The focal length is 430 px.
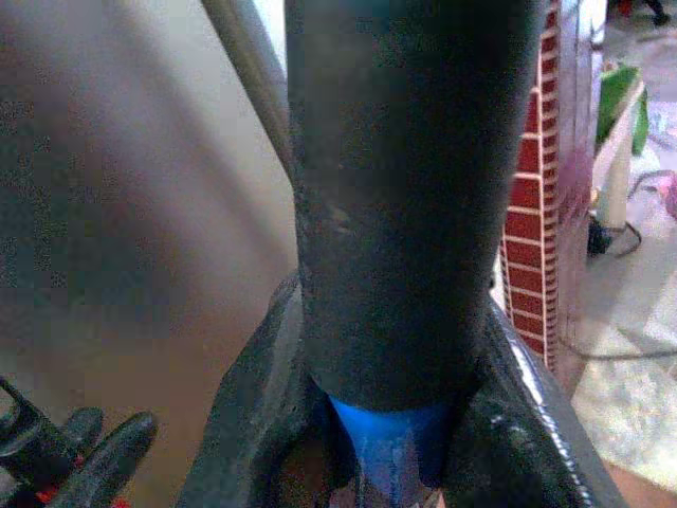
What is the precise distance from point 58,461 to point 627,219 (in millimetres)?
1189

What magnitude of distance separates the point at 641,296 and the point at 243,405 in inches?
41.58

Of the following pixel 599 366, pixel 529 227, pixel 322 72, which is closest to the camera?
pixel 322 72

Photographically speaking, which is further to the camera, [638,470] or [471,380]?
[638,470]

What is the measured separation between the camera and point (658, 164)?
111.9 cm

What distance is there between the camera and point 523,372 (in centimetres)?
6.2

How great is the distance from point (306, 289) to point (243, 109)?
1.773 feet

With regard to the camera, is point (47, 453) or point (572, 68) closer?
point (47, 453)

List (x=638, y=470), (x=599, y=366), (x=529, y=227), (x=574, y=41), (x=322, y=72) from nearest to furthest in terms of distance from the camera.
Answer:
(x=322, y=72), (x=574, y=41), (x=529, y=227), (x=638, y=470), (x=599, y=366)

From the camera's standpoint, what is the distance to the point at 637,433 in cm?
73.3

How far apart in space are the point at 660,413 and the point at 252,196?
77.9 centimetres

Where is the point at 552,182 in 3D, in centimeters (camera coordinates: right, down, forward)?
(22.0, -6.9, 44.0)

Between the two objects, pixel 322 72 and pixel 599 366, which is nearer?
pixel 322 72

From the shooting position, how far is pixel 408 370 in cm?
5.6

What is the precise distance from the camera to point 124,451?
21.6 cm

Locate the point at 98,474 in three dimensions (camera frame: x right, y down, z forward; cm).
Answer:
(-11.4, 10.7, 20.3)

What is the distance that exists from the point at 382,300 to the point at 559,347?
0.675 meters

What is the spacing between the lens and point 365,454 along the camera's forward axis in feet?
0.206

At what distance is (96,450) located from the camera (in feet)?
0.704

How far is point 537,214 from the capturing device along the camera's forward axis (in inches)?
18.39

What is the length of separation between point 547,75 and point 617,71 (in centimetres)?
61.4

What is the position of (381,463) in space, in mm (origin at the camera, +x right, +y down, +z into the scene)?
(6, 31, 63)

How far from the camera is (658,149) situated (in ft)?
3.790
